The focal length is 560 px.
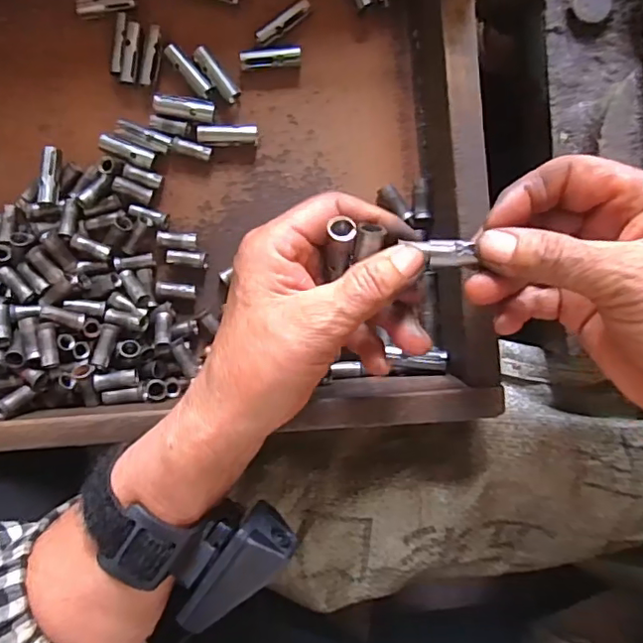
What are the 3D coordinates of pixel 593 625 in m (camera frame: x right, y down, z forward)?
(0.206, 0.232, 0.481)

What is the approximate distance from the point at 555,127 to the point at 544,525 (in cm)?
22.8

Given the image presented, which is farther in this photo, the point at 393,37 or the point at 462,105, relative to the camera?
the point at 393,37

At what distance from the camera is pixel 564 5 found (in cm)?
30.4

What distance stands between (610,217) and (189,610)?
0.269 metres

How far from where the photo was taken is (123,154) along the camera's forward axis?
1.072 feet

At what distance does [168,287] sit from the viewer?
0.334m

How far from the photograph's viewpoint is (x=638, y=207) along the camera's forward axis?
238 mm

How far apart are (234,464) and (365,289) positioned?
0.103 metres

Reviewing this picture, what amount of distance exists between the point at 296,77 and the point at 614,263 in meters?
0.213

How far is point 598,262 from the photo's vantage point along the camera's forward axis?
0.227 m

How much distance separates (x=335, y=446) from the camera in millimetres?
373

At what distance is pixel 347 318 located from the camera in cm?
23.6

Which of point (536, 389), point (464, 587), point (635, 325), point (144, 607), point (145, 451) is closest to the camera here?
point (635, 325)

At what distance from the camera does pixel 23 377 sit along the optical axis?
1.039 ft

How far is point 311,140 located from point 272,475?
0.701ft

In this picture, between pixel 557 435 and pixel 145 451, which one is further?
pixel 557 435

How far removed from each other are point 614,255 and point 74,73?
31.6 cm

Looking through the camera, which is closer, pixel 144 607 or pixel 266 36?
pixel 144 607

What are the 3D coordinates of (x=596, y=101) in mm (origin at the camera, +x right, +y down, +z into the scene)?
(144, -117, 307)

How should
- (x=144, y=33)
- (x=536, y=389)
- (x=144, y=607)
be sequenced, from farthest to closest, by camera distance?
1. (x=536, y=389)
2. (x=144, y=33)
3. (x=144, y=607)

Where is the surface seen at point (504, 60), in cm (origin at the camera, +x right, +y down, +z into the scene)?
(10.9, -15.9, 34.1)

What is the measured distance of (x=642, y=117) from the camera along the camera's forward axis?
0.295 m
